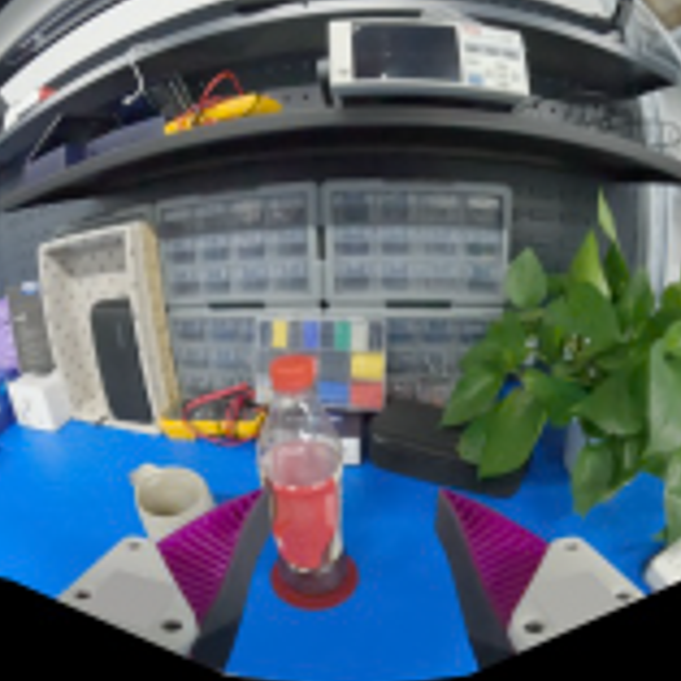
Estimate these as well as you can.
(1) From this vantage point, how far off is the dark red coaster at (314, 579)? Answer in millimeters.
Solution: about 291 mm
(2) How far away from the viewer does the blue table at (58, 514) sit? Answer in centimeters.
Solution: about 36.2 cm
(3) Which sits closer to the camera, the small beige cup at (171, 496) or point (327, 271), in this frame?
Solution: the small beige cup at (171, 496)
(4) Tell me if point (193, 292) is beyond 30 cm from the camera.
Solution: yes
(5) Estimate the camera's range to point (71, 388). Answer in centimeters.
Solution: about 60.2 cm
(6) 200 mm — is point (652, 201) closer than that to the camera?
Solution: no
